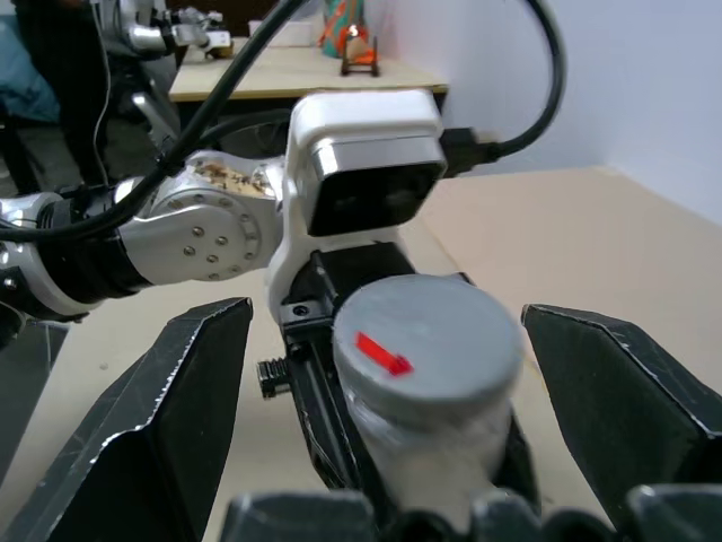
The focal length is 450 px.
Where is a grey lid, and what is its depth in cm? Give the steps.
Location: (455, 333)
Endpoints: (334, 357), (519, 341)
Size in pixels = √((519 - 334)² + (357 - 341)²) = 186 px
Real size ≈ 4.3 cm
Distance = focal length · real size / size in pixels = 450 · 4.3 / 186 = 10.4 cm
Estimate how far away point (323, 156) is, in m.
0.12
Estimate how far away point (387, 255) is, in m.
0.16
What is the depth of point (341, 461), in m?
0.11
